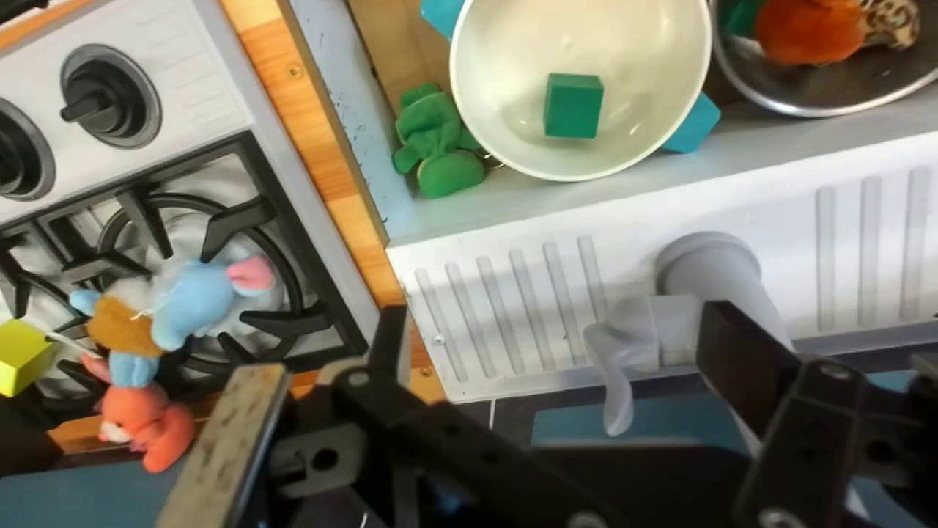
Say how far the orange plush at (806,33) is from the metal pot at (799,110). I need it in mm.
Straight line: 37 mm.

Before I do anything, I need to know how wide the green block at (574,106) is. I need it in mm.
Looks like 31 mm.

I'd like the distance from the camera to the stove at (184,81). I need it in mm.
The stove at (184,81) sits about 250 mm away.

I'm wondering how far the stove at (184,81) is from the yellow block at (26,355). I need it in mm.
Close to 204 mm.

